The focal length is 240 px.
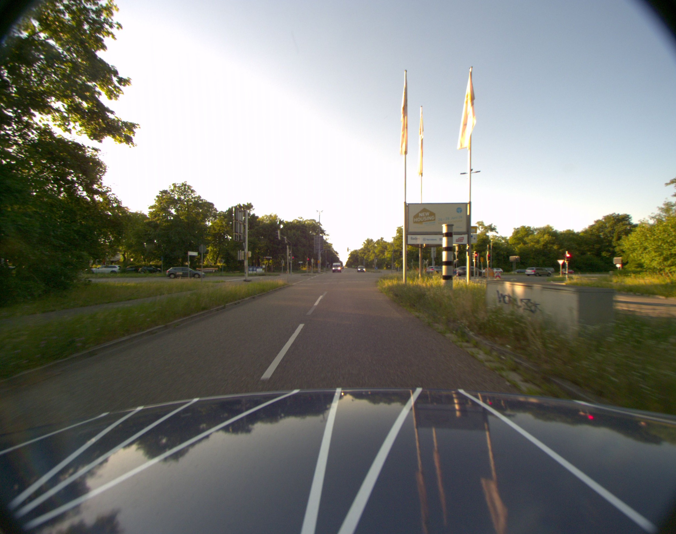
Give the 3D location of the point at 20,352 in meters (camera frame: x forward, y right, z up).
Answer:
(3.72, -4.98, -1.30)

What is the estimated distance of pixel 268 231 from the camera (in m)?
63.3

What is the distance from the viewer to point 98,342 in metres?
4.71

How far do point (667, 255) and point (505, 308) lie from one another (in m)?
28.8

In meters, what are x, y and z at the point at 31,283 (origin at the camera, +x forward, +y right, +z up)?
(9.33, -12.12, -0.53)

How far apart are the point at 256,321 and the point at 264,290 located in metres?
7.05

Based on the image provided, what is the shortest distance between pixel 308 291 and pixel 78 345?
37.2ft

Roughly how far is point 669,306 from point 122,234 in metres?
28.3

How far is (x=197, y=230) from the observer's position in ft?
159

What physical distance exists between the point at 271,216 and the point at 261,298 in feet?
230

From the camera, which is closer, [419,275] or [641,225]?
[419,275]

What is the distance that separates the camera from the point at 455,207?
1193 centimetres

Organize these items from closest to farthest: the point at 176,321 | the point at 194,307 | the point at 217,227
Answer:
the point at 176,321
the point at 194,307
the point at 217,227

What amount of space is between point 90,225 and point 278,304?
11985 mm

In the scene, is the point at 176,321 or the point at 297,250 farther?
the point at 297,250

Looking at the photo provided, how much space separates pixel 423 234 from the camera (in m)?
12.0

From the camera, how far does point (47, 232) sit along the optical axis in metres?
9.57

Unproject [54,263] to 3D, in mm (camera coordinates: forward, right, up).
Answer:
(9132, -10978, 227)

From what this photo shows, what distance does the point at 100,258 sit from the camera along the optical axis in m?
13.2

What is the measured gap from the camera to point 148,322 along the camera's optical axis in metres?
6.04

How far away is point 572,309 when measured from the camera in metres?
3.48

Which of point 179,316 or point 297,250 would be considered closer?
point 179,316

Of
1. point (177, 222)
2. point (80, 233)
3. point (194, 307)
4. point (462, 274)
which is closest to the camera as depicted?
point (194, 307)
